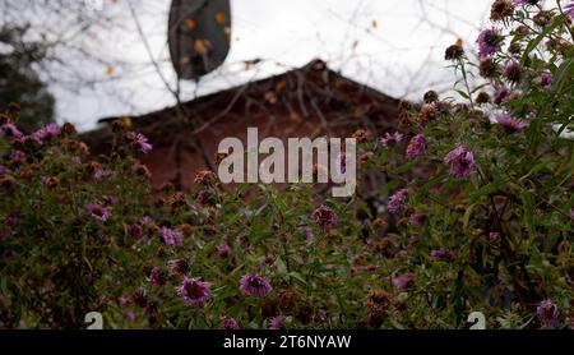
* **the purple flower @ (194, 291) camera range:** 4.4 feet.
